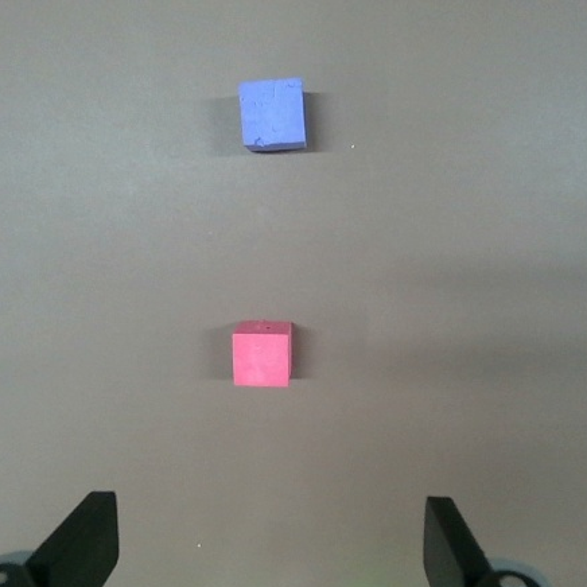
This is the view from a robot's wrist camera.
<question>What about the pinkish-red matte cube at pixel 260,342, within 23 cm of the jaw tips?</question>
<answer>No</answer>
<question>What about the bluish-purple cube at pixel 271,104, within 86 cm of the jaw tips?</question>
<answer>Yes</answer>
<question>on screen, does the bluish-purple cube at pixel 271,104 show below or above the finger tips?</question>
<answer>Above</answer>
